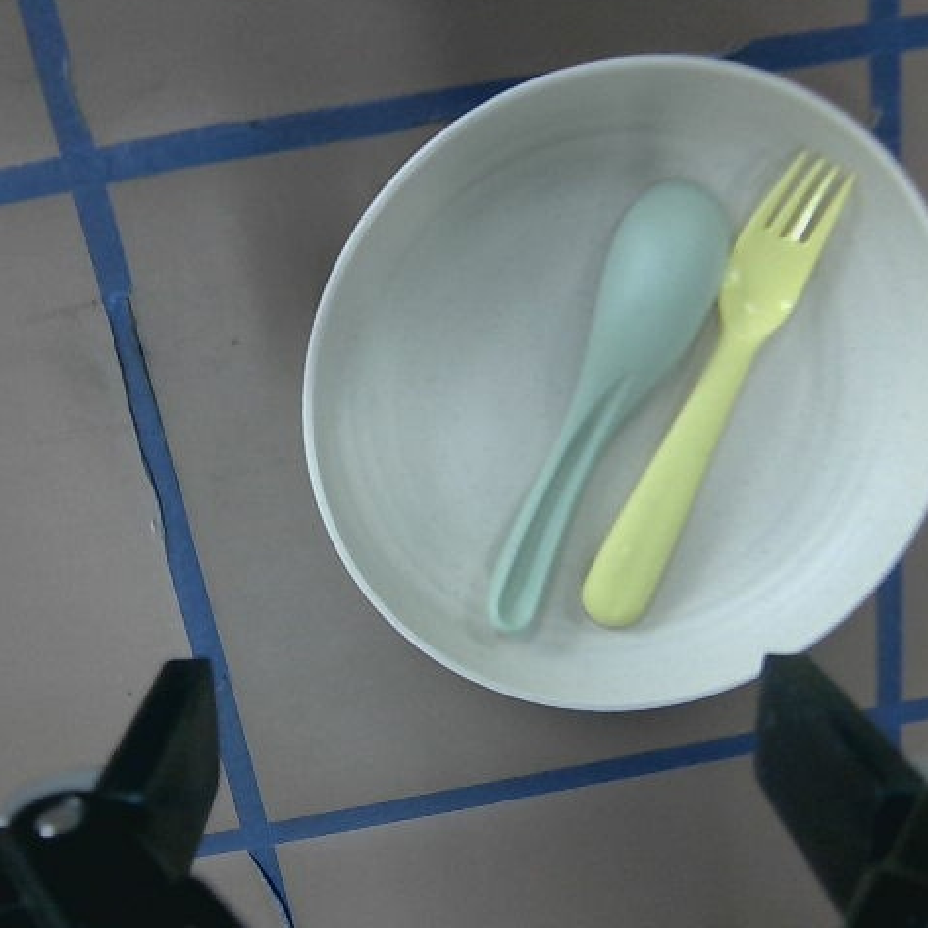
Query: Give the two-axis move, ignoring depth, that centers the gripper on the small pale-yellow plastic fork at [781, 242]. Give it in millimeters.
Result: Right 94 mm, up 76 mm.
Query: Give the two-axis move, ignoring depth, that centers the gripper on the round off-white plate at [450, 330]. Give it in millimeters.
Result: Left 5 mm, up 50 mm.
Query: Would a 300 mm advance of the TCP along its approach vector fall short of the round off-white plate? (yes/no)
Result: No.
